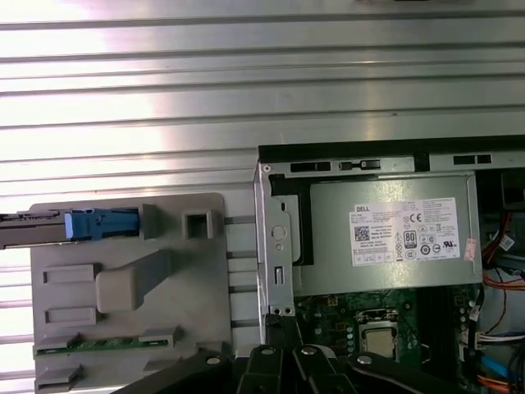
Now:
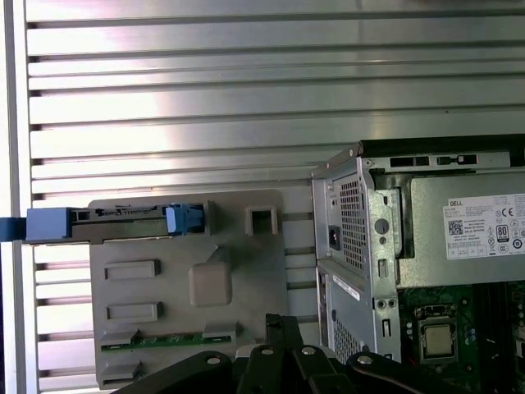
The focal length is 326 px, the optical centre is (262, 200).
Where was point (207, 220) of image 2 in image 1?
[142, 224]
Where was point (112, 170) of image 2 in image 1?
[55, 173]
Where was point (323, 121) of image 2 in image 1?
[267, 124]
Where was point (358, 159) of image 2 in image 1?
[259, 165]
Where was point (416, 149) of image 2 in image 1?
[317, 154]
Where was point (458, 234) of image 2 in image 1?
[365, 240]
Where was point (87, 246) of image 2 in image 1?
[28, 250]
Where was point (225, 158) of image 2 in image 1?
[168, 162]
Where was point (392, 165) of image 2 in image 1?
[292, 170]
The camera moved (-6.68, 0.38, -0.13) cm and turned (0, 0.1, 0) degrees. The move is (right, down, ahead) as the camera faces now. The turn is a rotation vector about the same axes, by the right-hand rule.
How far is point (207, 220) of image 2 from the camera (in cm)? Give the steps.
Match in image 1: (142, 224)
Lens distortion: small
Without the rotation = (142, 224) rotated by (0, -0.1, 0) degrees = (141, 224)
Shift in x = 141 - 207 = -66 px
Pixels from centre = 141 - 262 = -121 px
Depth = (focal length * move right - pixels from centre * move ahead) / shift = (326 * (-6.68) - (-121) * (-0.13)) / (-66) = (-2177.68 - 15.73) / (-66) = -2193.41 / (-66) = 33.2 cm
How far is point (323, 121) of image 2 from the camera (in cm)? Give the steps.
Match in image 1: (267, 124)
Lens distortion: small
Without the rotation = (267, 124) rotated by (0, -0.1, 0) degrees = (266, 124)
Shift in x = 266 - 323 = -57 px
Pixels from centre = 266 - 262 = 4 px
Depth = (focal length * move right - pixels from centre * move ahead) / shift = (326 * (-6.68) - 4 * (-0.13)) / (-57) = (-2177.68 - (-0.52)) / (-57) = -2177.16 / (-57) = 38.2 cm
